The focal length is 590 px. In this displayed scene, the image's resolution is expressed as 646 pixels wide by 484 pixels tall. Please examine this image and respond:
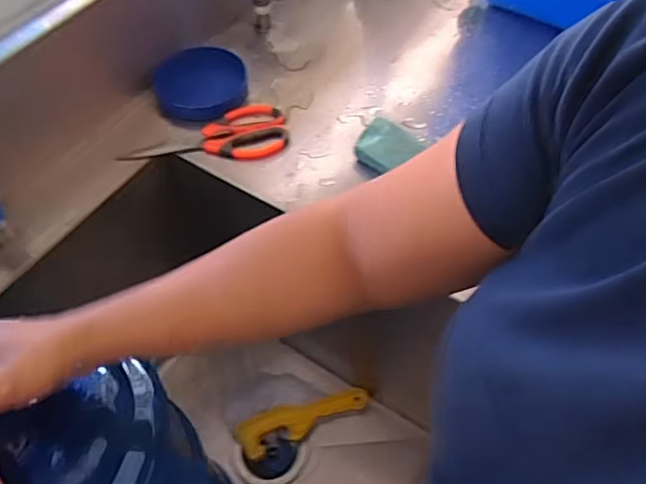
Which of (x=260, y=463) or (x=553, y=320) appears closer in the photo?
(x=553, y=320)

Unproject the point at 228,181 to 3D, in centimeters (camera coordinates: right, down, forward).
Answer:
(-11.1, -7.1, 68.4)

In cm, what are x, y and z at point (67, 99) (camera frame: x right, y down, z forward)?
(-32.0, -17.8, 73.2)

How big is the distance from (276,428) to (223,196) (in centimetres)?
38.1

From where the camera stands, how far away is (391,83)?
773 millimetres

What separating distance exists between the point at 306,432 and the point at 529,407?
2.227 feet

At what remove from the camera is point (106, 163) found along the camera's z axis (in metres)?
0.700

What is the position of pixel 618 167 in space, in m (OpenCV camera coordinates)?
(0.114, -0.029, 0.226)

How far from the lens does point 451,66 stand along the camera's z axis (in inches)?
31.21

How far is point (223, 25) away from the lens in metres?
0.826

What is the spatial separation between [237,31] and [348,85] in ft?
0.630

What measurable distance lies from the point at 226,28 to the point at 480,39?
0.362 meters

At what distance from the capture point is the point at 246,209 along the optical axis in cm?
68.3

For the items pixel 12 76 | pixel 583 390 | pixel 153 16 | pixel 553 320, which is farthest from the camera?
pixel 153 16

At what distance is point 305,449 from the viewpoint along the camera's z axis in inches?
34.65

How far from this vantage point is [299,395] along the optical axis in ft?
3.057

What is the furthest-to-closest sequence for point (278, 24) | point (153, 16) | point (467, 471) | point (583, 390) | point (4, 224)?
point (278, 24)
point (153, 16)
point (4, 224)
point (467, 471)
point (583, 390)

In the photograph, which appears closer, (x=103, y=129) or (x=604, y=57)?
(x=604, y=57)

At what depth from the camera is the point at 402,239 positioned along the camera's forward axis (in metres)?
0.375

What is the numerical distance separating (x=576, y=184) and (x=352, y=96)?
54.7 cm

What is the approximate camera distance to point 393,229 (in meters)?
0.379

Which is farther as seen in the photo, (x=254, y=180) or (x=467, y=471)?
(x=254, y=180)

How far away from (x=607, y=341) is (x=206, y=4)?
72.9cm
